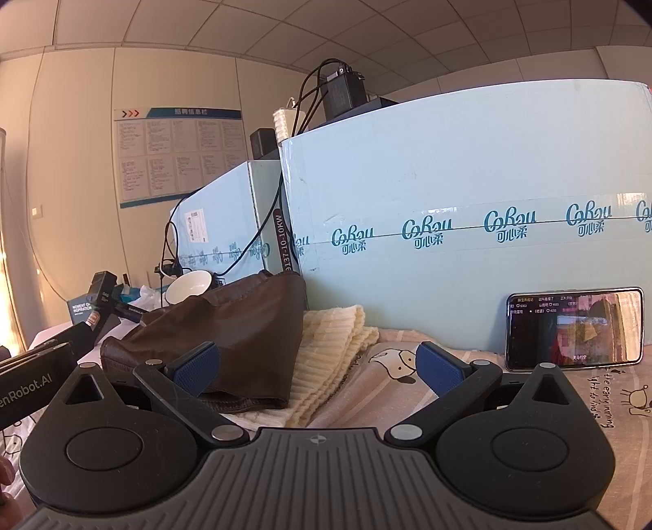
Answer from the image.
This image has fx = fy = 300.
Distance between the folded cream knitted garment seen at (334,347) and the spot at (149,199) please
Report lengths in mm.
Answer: Roughly 2146 millimetres in a straight line.
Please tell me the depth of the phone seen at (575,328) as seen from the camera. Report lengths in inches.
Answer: That's 8.0 inches.
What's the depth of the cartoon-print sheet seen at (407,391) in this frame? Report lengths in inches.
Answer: I'd estimate 9.4 inches.
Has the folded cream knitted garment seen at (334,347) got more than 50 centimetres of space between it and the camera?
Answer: No.
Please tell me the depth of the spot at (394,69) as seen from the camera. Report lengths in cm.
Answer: Approximately 314.1 centimetres.
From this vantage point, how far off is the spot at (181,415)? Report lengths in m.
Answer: 0.062 metres or so.
